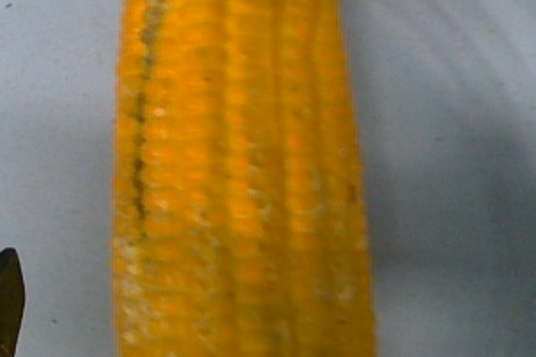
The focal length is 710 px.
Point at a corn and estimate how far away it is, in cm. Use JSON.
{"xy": [239, 246], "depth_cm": 11.8}
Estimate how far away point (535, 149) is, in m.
0.161
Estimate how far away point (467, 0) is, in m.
0.163
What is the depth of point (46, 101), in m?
0.169
